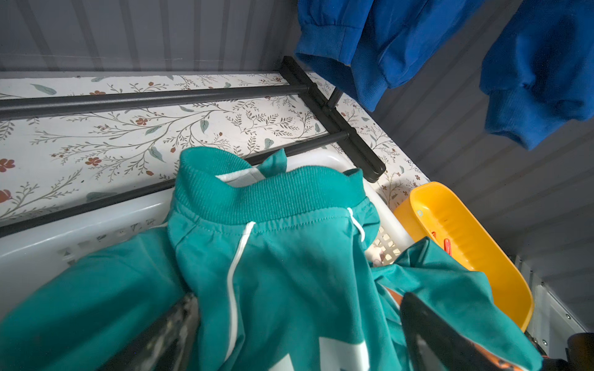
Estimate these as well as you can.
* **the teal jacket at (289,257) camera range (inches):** 5.3
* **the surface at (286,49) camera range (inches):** 22.7
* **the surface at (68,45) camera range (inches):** 13.0
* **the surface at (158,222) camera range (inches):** 7.0
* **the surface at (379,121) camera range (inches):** 27.6
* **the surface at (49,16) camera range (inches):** 11.7
